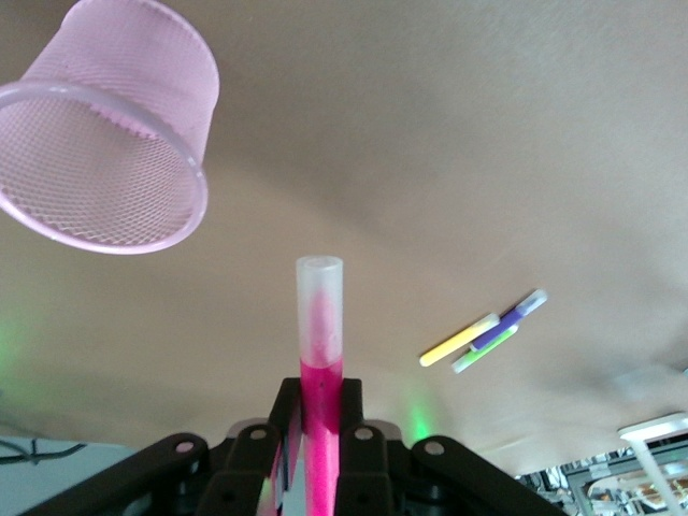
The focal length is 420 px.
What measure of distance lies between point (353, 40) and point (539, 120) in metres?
0.145

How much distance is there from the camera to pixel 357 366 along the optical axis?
1.908ft

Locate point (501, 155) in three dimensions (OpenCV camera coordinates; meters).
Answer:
(0.115, -0.080, 0.310)

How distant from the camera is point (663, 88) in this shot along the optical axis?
0.279 meters

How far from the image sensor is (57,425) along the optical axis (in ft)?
2.104

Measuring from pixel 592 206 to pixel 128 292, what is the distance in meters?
0.436

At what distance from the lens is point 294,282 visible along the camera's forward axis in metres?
0.409

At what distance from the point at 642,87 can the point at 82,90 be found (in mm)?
324

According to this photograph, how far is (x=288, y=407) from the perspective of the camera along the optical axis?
137 millimetres

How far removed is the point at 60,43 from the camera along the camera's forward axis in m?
0.168

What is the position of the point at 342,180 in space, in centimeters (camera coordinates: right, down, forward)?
(-0.4, -6.2, 31.4)

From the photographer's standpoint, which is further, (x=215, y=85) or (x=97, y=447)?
(x=97, y=447)

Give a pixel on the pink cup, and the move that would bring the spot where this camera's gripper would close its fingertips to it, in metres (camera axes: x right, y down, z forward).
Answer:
(101,141), offset (-0.133, -0.133, 0.077)

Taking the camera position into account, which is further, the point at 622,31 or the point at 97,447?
the point at 97,447

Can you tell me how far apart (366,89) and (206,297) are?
0.259 m

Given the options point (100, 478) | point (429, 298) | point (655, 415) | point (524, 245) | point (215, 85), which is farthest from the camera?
point (655, 415)

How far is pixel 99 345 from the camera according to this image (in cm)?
46.6

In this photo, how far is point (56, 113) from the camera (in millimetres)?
217

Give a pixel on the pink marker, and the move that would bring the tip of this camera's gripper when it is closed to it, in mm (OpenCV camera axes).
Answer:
(319, 321), offset (1, -43, -27)
